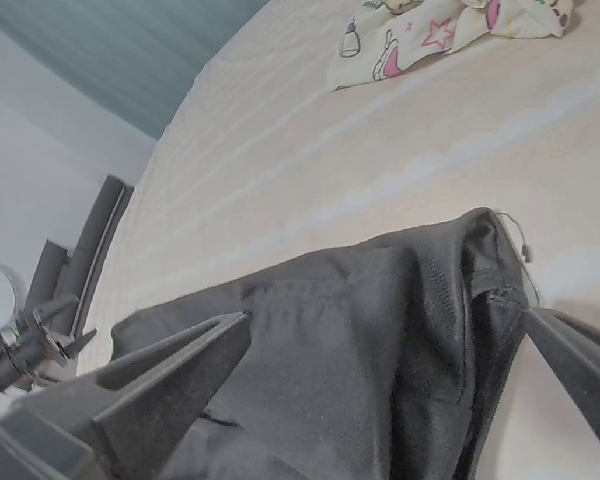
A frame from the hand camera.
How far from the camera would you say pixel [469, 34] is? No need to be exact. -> Around 15 cm
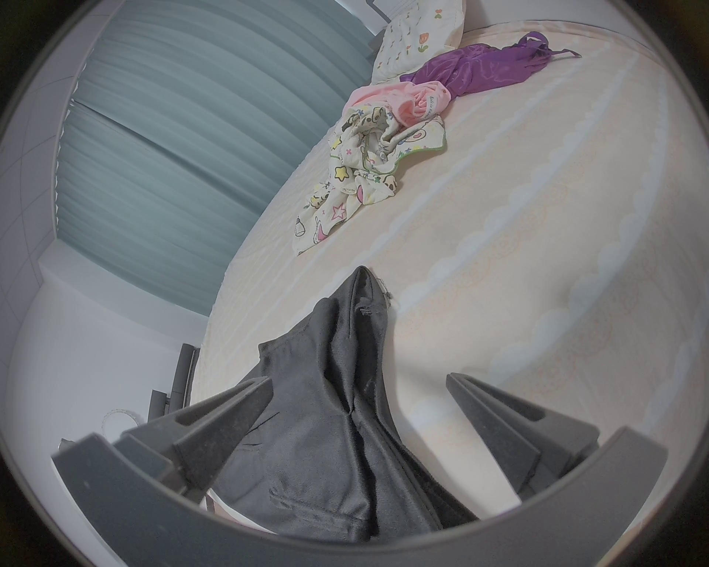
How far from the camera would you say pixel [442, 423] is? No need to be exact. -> Around 9 cm
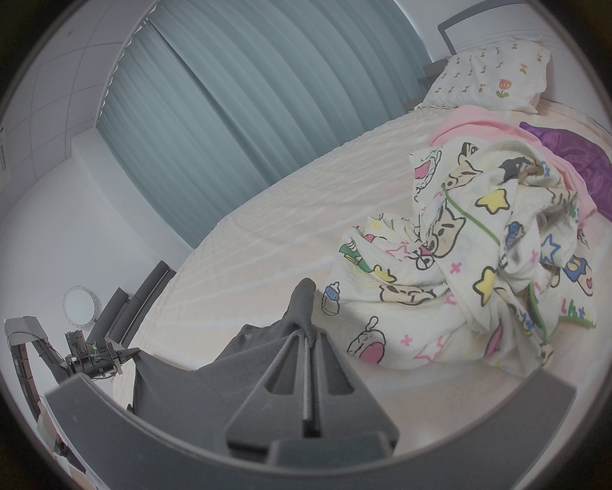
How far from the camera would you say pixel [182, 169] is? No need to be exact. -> Around 142 cm
